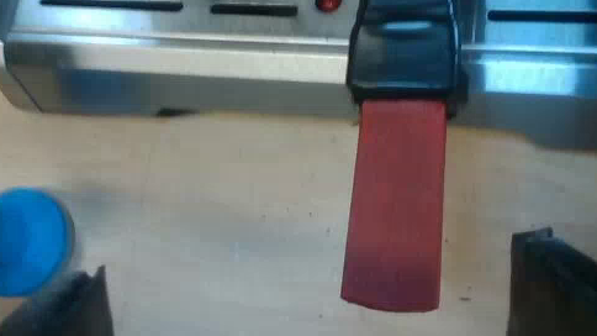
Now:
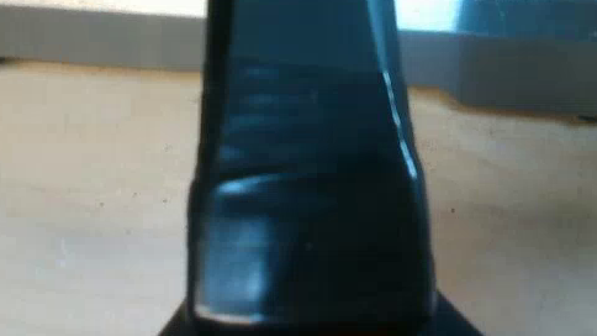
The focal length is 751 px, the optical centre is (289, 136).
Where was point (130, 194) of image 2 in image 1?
[286, 210]
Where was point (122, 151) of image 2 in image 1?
[280, 178]
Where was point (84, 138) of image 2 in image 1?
[252, 168]
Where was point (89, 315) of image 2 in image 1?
[258, 297]
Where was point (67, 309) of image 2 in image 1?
[242, 293]
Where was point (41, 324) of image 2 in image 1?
[223, 303]
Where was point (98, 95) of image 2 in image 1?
[262, 136]
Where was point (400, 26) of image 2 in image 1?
[487, 89]
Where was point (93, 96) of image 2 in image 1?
[258, 137]
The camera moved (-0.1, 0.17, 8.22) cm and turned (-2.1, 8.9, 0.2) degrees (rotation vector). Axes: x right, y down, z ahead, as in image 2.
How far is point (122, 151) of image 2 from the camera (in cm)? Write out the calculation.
In image 1: (280, 178)
Lens distortion: small
Without the rotation = (280, 178) rotated by (2.1, -8.9, -0.2) degrees = (162, 151)
Disparity in x = 162 − 122 = 40 px
Pixels from centre = 162 − 289 = -127 px
Depth = (focal length × move right − pixels from centre × move ahead) ÷ disparity = (751 × (-0.1) − (-127) × 8.22) ÷ 40 = (-75.1 − (-1043.94)) ÷ 40 = 968.84 ÷ 40 = 24.2 cm
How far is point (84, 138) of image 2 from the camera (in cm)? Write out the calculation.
In image 1: (252, 168)
Lens distortion: small
Without the rotation = (252, 168) rotated by (2.1, -8.9, -0.2) degrees = (133, 141)
Disparity in x = 133 − 84 = 49 px
Pixels from centre = 133 − 289 = -156 px
Depth = (focal length × move right − pixels from centre × move ahead) ÷ disparity = (751 × (-0.1) − (-156) × 8.22) ÷ 49 = (-75.1 − (-1282.32)) ÷ 49 = 1207.22 ÷ 49 = 24.6 cm
